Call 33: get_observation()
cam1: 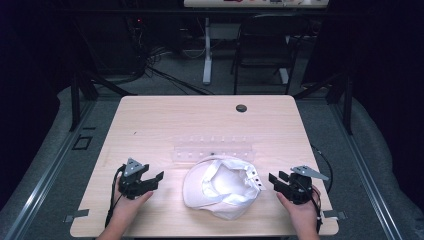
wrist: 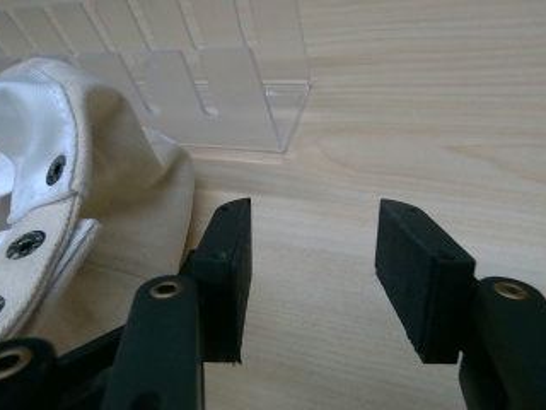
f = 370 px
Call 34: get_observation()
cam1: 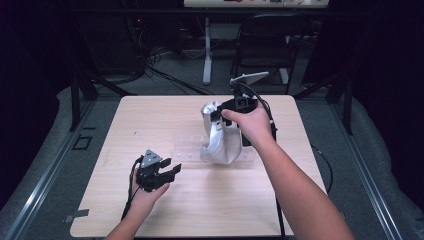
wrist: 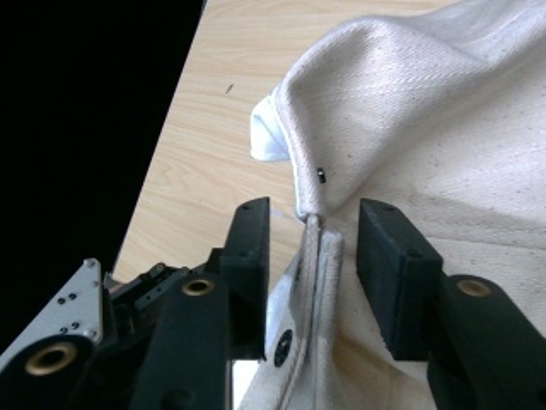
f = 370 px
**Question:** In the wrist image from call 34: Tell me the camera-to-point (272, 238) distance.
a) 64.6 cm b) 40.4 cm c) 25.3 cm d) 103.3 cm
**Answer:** b) 40.4 cm

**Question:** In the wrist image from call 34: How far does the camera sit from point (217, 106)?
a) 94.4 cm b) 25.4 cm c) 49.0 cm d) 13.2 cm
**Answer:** c) 49.0 cm

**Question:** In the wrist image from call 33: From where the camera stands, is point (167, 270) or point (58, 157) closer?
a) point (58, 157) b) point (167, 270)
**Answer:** a) point (58, 157)

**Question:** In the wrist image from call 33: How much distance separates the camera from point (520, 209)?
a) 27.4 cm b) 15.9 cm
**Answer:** b) 15.9 cm

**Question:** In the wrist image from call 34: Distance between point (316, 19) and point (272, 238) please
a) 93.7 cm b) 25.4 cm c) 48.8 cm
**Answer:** b) 25.4 cm

